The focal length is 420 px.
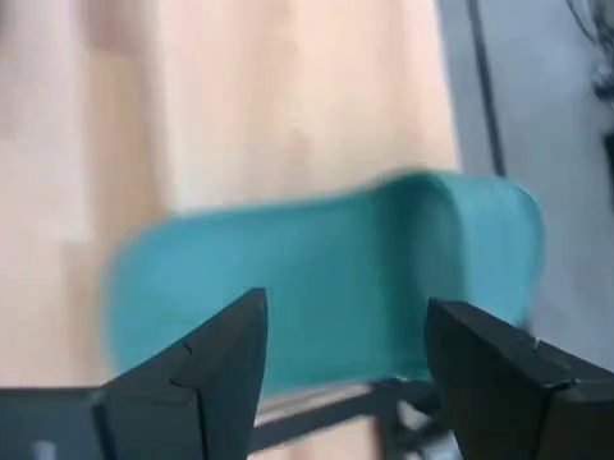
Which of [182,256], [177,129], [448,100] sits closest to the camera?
[182,256]

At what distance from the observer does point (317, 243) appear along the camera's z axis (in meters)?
0.196

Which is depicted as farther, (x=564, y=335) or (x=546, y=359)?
(x=564, y=335)

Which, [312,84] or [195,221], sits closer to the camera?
[195,221]

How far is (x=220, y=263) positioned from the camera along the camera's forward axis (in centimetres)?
17.2

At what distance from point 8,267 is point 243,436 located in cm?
27.5

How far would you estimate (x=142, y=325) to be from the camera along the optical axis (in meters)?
0.155

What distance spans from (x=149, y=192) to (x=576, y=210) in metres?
2.283

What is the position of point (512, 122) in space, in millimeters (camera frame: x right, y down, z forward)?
(955, -503, 1924)

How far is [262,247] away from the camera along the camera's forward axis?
0.182 m

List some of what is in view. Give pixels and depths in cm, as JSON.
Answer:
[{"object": "slide", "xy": [331, 281], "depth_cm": 19.8}]

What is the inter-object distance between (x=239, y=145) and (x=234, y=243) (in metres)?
0.061

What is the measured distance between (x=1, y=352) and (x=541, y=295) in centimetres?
204.9

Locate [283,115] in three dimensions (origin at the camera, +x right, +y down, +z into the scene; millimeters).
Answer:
(-13, -62, 225)

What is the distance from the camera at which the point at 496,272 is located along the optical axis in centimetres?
19.5

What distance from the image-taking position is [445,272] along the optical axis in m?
0.200

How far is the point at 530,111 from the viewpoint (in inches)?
78.52

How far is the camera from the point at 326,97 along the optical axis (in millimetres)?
240
